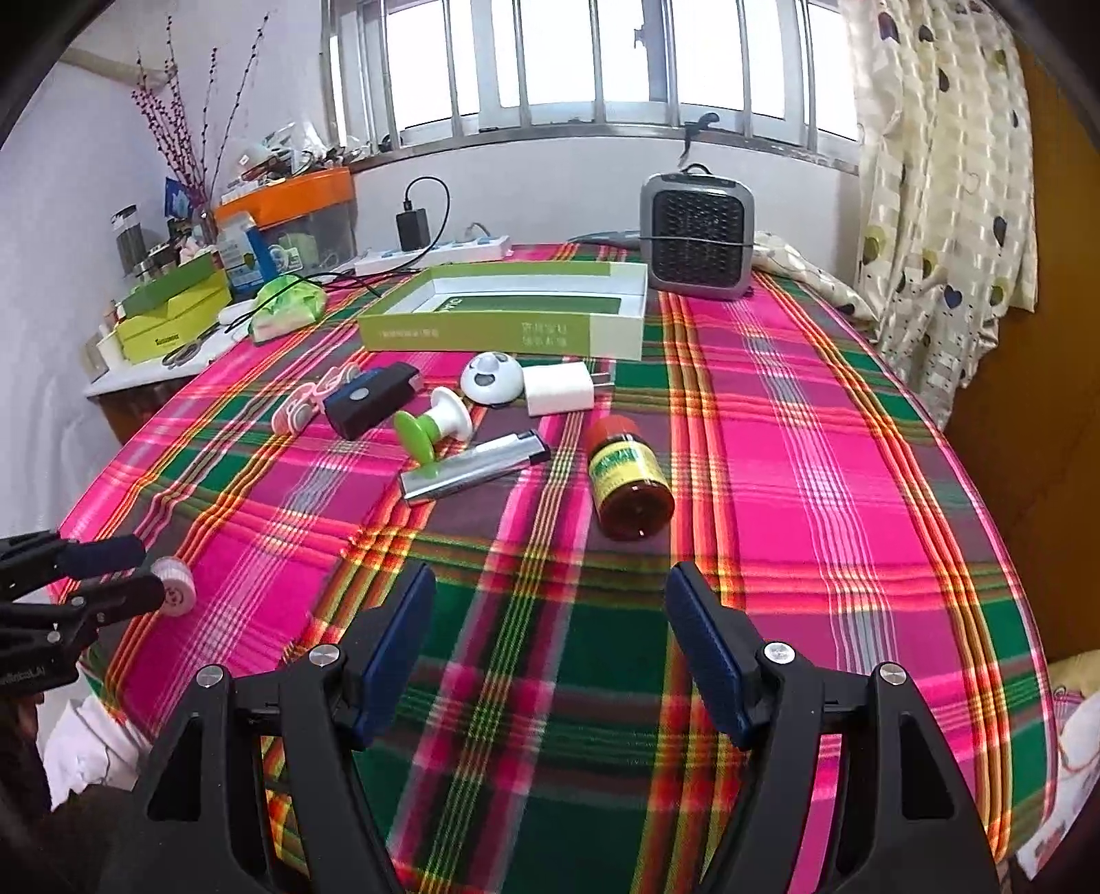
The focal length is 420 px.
From the camera's view, which side of the grey heater should I push, right or left, to slide it toward the power strip?

Right.

Which direction, as seen by the camera, would carry the power strip toward the grey heater rather than away from it: right or left?

Right.

Suppose a lens blur is added that grows stronger with distance from the camera. Which of the grey heater or the power strip would be less blurred?

The grey heater.

Suppose you skip the grey heater except when it is nearer the camera than the power strip. Do you skip the grey heater?

No.

